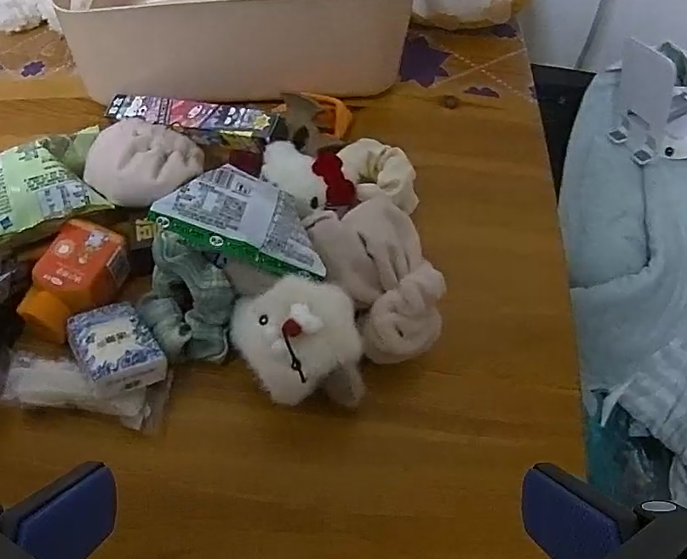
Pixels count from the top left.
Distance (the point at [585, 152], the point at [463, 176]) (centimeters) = 19.7
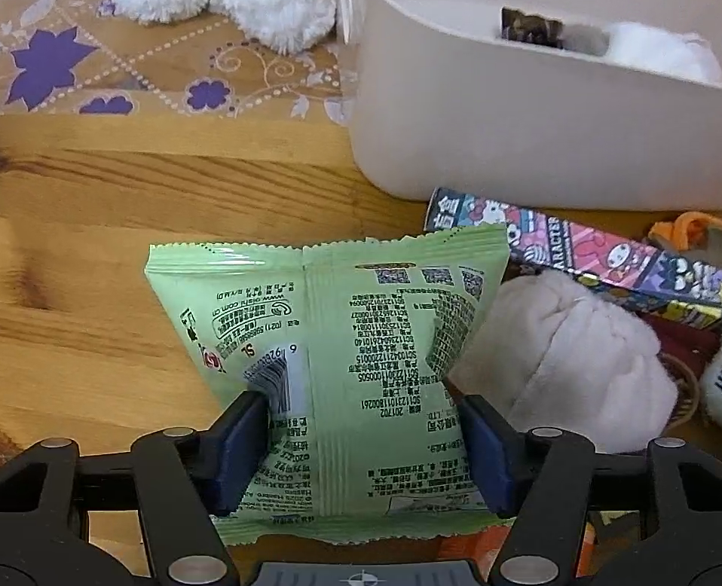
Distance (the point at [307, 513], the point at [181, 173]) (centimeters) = 23.1
